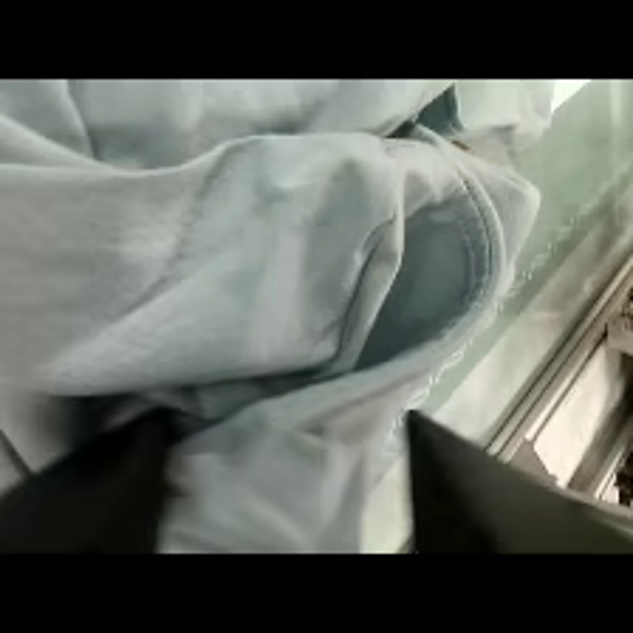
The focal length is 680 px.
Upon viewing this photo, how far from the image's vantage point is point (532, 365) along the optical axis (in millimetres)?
422

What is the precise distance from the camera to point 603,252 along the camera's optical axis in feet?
1.593

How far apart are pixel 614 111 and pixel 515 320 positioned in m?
0.184

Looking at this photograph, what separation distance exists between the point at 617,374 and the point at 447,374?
25.6cm

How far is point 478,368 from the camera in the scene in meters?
0.373

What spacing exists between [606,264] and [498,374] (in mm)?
164

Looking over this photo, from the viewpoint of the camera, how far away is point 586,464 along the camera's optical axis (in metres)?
0.518

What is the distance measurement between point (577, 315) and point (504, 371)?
103mm

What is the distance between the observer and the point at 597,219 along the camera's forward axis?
471 mm

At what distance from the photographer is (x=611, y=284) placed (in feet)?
1.621

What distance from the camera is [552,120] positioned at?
0.399 metres

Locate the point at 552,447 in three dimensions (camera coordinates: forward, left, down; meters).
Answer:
(0.461, -0.175, 0.082)

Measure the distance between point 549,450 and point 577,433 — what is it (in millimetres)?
50

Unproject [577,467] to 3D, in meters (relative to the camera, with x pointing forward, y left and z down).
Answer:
(0.509, -0.212, 0.105)

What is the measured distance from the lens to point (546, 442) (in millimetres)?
452

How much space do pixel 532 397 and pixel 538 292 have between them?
6.6 centimetres

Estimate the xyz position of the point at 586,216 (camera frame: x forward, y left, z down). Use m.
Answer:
(0.458, -0.197, -0.075)

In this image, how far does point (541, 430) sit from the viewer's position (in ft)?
1.439
